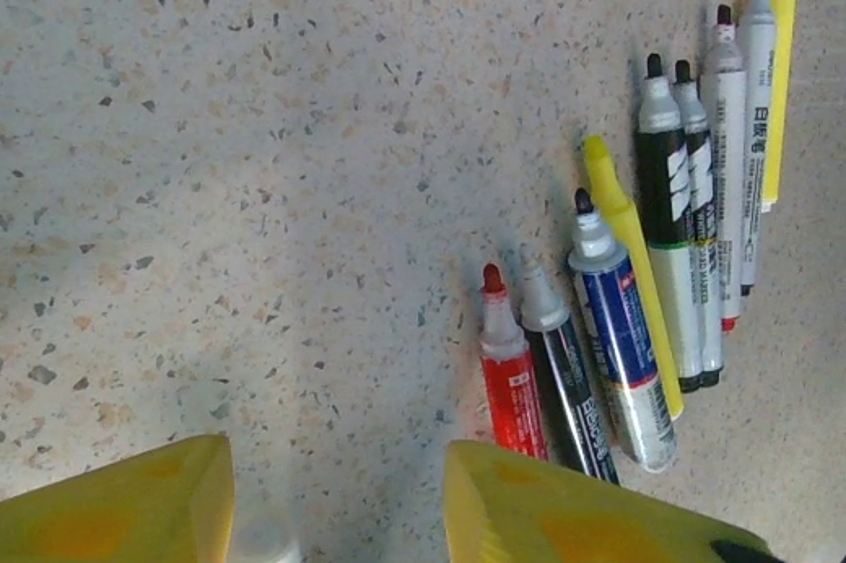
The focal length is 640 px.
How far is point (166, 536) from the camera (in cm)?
6.4
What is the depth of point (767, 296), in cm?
31.9
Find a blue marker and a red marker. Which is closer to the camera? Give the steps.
Blue marker: pixel (606, 280), depth ≈ 20.0 cm
Red marker: pixel (508, 366), depth ≈ 17.9 cm
Comparison: 17.9 < 20.0
Closer to the camera: red marker
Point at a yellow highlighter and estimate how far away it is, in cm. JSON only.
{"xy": [612, 200], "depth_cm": 20.5}
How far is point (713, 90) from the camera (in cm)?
24.3
